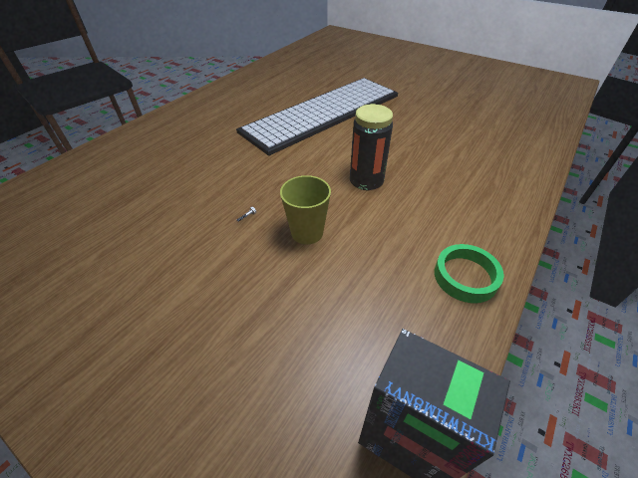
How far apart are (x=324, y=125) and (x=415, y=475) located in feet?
2.33

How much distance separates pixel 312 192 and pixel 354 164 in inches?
4.84

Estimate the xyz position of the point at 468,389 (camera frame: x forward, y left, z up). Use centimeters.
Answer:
(27.1, -11.4, -11.6)

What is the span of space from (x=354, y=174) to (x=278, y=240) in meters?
0.20

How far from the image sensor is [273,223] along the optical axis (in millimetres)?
636

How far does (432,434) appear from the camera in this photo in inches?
10.75

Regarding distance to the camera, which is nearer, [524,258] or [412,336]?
[412,336]

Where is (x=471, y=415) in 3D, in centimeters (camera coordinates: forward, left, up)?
(25.8, -11.1, -12.9)

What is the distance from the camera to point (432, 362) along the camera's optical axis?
0.937 feet

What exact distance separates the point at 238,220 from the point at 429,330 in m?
0.36

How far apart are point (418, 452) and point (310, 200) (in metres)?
0.40

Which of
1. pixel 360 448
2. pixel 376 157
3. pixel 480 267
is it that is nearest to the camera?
pixel 360 448

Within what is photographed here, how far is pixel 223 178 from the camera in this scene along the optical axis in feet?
2.38

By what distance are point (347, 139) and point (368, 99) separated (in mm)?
183

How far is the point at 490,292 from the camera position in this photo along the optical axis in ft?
1.65

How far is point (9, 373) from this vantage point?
1.480 ft

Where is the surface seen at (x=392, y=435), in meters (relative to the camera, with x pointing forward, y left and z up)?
(0.321, -0.067, -0.179)

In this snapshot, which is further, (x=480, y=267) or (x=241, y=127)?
(x=241, y=127)

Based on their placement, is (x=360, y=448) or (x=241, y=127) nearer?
(x=360, y=448)

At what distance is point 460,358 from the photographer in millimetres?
288

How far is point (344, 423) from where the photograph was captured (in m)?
0.41

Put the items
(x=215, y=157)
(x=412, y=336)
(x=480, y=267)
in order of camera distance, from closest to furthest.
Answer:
(x=412, y=336) < (x=480, y=267) < (x=215, y=157)

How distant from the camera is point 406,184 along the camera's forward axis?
710 mm
